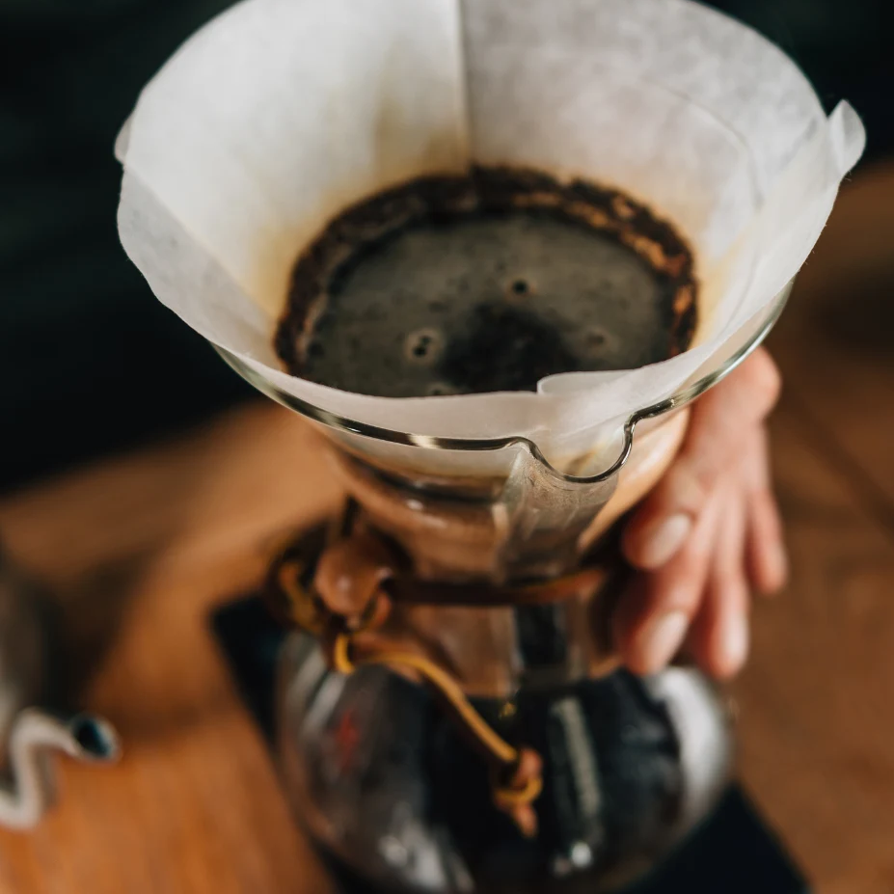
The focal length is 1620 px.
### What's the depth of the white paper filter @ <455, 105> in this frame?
357 mm

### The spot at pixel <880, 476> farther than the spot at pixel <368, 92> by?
142 mm

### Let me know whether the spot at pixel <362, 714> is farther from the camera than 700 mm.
Nope

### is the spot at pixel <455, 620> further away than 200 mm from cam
Yep

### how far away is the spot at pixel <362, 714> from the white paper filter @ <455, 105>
139 mm

